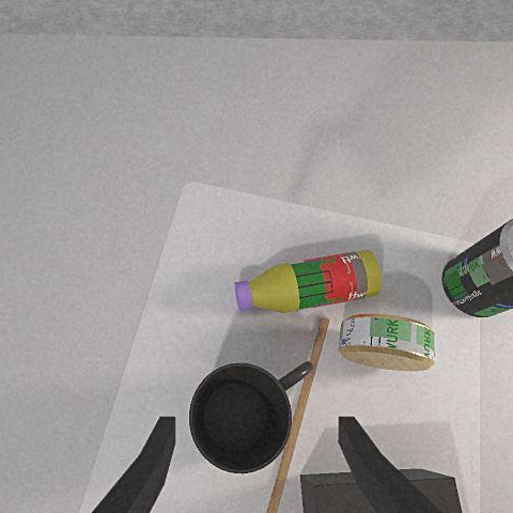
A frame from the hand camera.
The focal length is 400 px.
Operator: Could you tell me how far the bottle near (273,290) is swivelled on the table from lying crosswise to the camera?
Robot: 12 degrees
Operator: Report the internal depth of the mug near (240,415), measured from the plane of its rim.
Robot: 9.3 cm
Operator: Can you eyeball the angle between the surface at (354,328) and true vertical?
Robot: 28 degrees
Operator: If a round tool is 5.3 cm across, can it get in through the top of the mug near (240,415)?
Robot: Yes
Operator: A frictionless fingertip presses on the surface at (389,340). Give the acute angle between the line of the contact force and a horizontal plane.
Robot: 74 degrees
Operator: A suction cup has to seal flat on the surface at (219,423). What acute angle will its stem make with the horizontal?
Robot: 90 degrees
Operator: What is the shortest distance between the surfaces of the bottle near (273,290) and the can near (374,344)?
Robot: 2.1 cm
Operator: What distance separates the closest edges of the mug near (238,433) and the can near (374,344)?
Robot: 3.6 cm
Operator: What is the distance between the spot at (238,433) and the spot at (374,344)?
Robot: 15.5 cm
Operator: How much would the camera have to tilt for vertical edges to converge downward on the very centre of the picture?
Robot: 22 degrees
